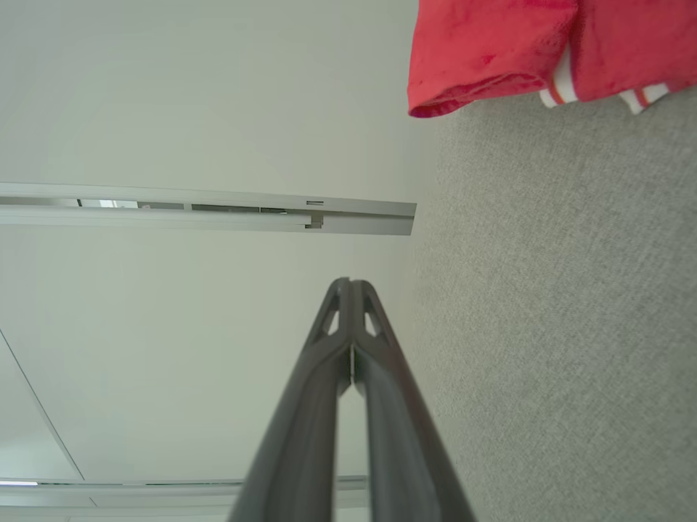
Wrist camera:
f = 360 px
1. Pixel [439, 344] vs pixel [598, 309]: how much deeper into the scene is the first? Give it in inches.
6.8 inches.
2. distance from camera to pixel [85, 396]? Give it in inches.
23.6 inches.
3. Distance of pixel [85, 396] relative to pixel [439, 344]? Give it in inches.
24.7 inches.
